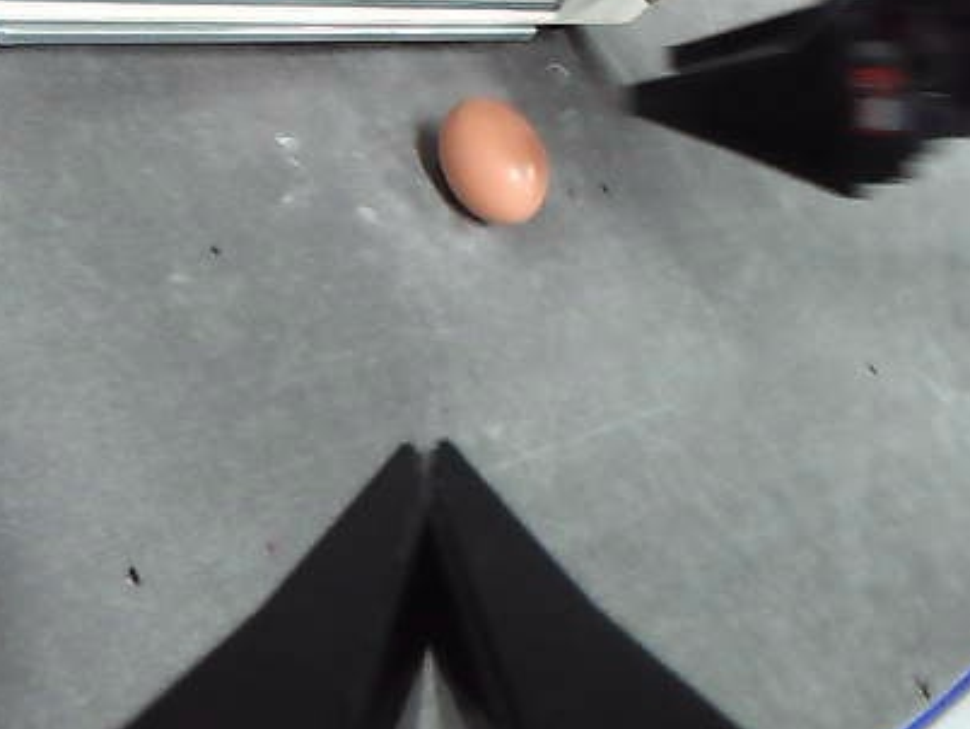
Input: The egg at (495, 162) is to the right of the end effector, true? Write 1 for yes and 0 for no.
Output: 1
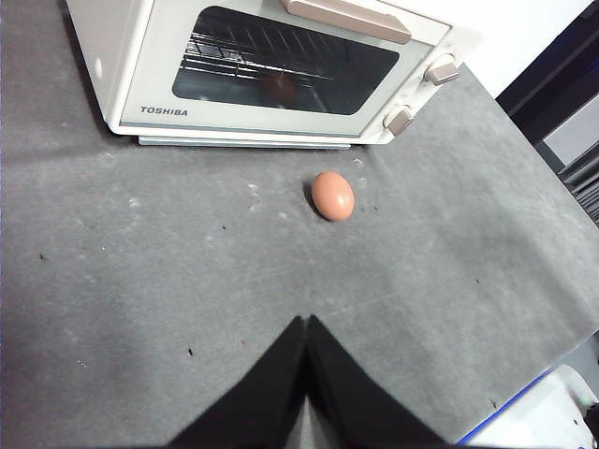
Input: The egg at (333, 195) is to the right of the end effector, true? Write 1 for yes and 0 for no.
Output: 1
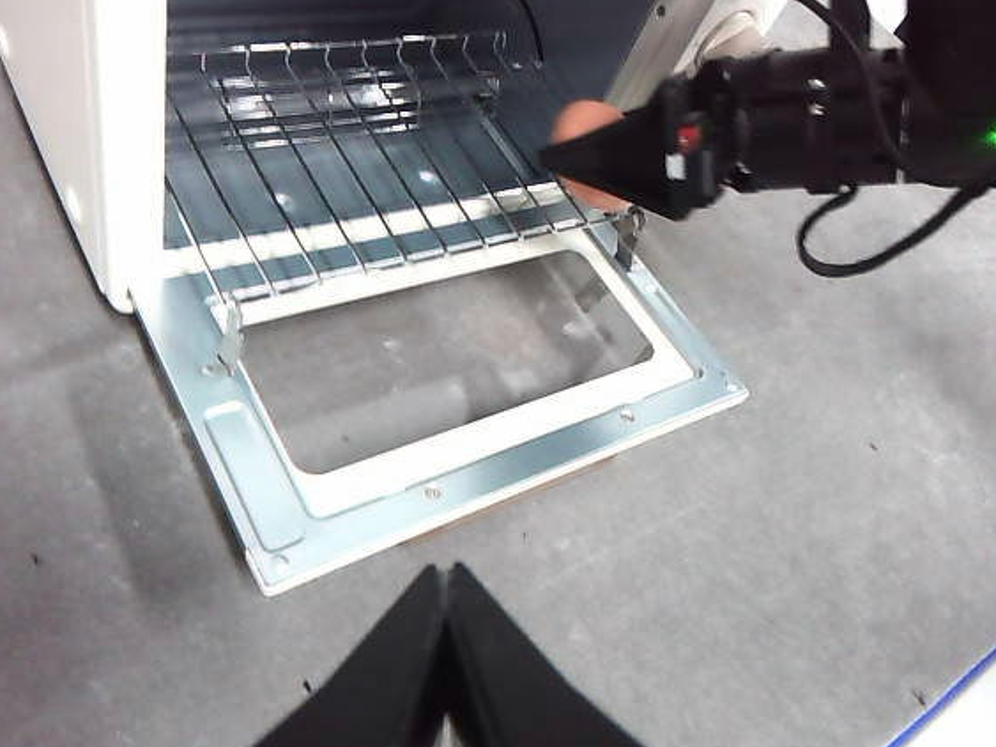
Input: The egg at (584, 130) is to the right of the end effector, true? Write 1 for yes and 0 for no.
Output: 1
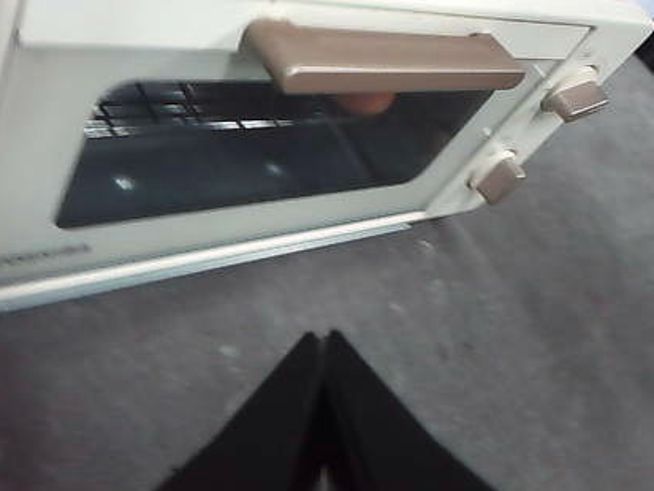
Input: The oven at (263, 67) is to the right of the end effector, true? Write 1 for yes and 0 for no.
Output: 0
